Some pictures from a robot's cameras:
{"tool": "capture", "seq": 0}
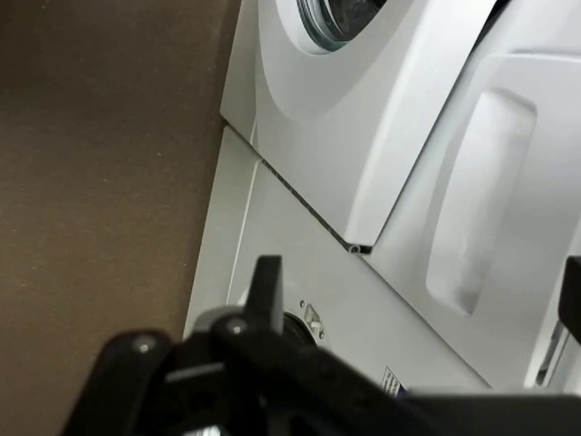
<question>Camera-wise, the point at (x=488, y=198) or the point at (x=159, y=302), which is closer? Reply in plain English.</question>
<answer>The point at (x=488, y=198).</answer>
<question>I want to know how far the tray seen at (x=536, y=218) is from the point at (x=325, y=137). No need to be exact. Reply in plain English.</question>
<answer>I'd say 7 in.</answer>
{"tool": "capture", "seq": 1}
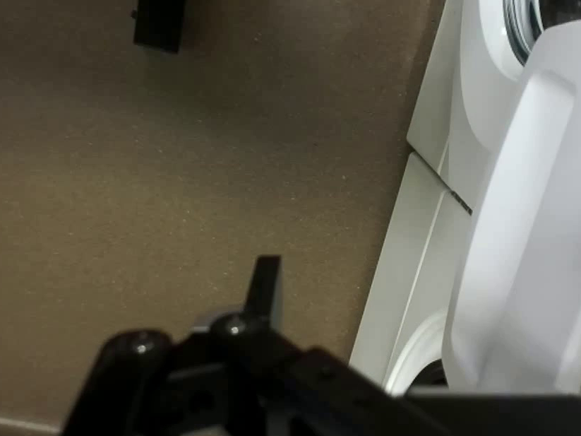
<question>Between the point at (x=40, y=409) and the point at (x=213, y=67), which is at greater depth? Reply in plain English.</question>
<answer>the point at (x=40, y=409)</answer>
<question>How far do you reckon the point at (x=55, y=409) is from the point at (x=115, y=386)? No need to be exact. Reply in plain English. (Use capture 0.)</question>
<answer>38 in</answer>
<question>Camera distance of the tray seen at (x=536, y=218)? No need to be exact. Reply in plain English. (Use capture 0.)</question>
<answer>9 in from the camera.</answer>
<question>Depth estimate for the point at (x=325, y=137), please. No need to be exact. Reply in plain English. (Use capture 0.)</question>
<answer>It's 15 in away.</answer>
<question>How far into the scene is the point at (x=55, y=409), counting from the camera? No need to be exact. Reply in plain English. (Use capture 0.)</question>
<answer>Around 37 in.</answer>
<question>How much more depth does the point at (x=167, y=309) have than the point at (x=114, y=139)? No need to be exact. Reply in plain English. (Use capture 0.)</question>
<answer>5 in behind.</answer>
